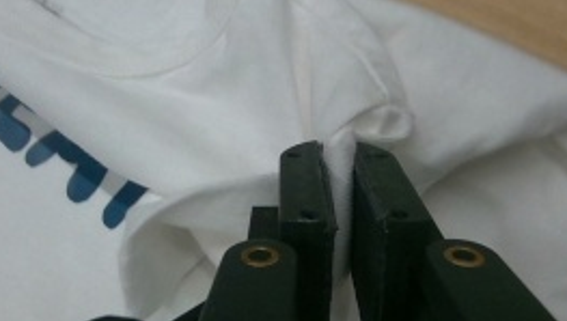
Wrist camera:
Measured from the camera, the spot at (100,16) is 15.4 centimetres away.
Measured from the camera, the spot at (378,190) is 8.1 centimetres away.
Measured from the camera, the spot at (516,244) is 9.7 centimetres away.
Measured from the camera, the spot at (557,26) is 15.2 centimetres away.
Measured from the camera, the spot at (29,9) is 16.1 centimetres away.
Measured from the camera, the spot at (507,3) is 15.9 centimetres away.
